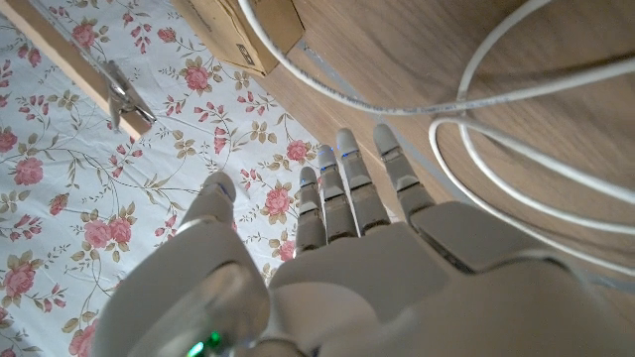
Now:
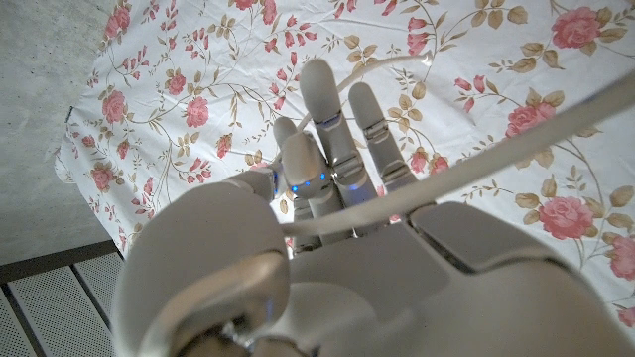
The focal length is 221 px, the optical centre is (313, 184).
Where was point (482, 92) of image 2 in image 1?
[254, 179]
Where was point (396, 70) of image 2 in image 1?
[206, 159]
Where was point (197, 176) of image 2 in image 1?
[24, 232]
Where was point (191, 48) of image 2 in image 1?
[27, 110]
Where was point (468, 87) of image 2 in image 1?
[247, 175]
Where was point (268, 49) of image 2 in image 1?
[110, 127]
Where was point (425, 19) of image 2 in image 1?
[224, 129]
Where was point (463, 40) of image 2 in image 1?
[245, 146]
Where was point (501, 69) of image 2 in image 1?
[264, 167]
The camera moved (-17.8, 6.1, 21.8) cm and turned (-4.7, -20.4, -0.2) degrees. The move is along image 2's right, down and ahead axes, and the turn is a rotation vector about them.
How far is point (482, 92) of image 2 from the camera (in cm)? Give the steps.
Match in image 1: (254, 179)
Lens distortion: small, but non-square pixels can throw off triangulation
Estimated depth ≈ 29.7 cm
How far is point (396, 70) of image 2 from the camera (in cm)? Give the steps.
Match in image 1: (206, 159)
Lens distortion: small, but non-square pixels can throw off triangulation
Estimated depth ≈ 33.2 cm
